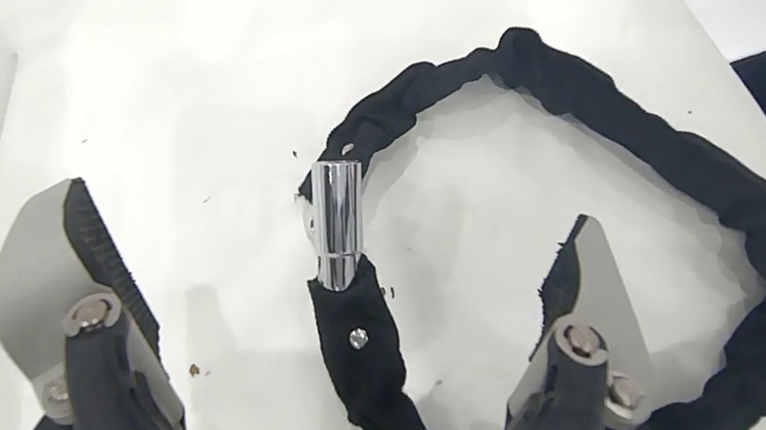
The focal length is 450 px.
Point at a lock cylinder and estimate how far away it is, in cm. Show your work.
Position in the image: (334, 233)
Edges: (337, 160), (337, 290)
Span in the image = 290 - 160 = 130 px
Physical span ~ 4.8 cm
Distance = focal length * physical span / span in the image = 450 * 4.8 / 130 = 16.6 cm
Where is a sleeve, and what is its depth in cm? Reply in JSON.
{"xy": [705, 179], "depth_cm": 17.7}
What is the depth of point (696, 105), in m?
0.214
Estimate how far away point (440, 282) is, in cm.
18.8
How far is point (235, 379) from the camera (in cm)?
17.8
